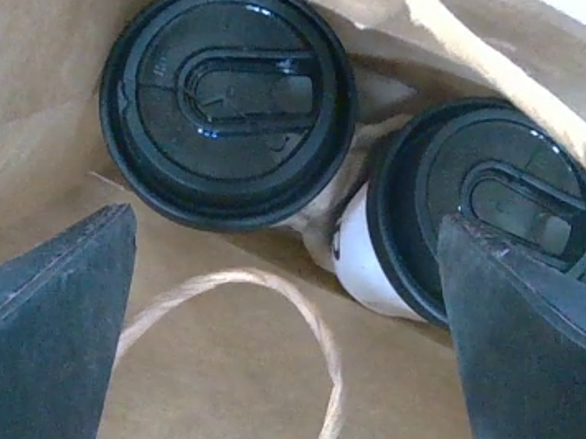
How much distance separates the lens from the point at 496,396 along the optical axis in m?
0.115

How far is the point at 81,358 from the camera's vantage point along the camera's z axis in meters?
0.119

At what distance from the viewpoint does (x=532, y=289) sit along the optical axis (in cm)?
9.8

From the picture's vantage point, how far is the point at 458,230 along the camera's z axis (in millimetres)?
140

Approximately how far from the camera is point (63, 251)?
0.380ft

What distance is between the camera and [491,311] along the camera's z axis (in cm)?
11.5

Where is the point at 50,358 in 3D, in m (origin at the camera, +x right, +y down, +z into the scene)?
(-0.038, 0.022, 0.104)

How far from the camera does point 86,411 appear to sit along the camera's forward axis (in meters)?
0.122

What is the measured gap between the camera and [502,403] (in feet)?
0.365

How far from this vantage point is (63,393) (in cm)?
11.0
